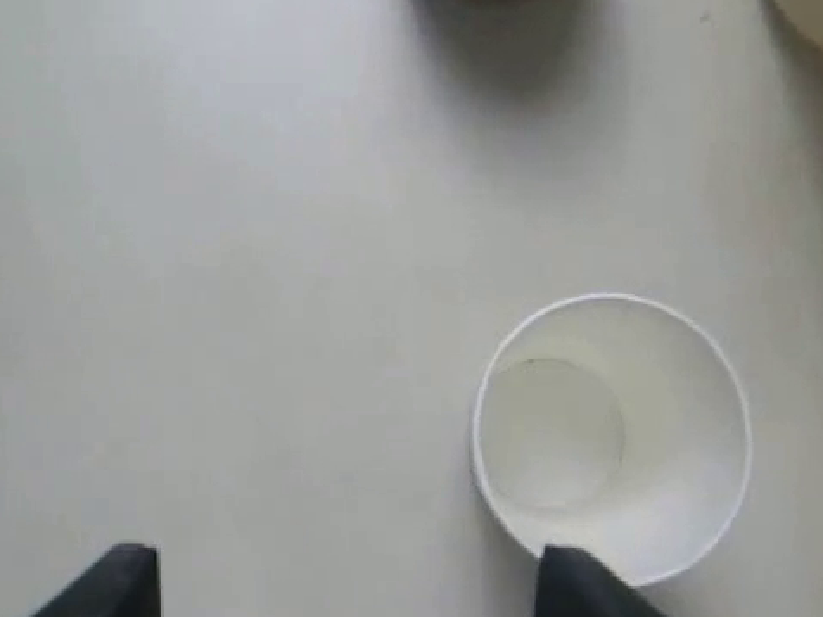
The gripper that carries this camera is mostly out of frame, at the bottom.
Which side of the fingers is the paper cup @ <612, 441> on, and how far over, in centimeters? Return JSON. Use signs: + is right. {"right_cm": 9.4}
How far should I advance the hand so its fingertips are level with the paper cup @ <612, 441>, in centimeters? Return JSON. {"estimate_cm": 17.3}
